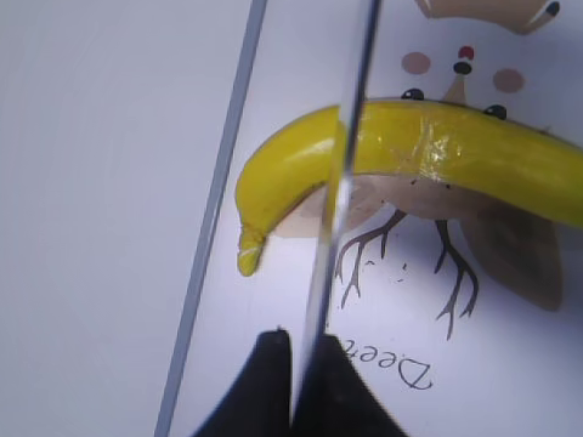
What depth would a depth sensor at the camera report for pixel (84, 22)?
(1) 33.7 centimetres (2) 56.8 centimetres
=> 1
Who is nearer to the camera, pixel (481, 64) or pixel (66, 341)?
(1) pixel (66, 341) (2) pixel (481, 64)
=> 2
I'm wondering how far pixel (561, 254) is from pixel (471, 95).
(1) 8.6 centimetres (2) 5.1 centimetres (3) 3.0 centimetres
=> 1
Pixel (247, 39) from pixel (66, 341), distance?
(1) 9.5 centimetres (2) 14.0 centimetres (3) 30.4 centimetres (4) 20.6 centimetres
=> 4
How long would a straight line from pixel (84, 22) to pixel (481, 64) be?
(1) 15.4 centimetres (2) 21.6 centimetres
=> 2
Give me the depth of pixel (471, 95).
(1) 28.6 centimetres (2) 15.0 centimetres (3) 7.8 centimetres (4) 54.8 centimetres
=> 1
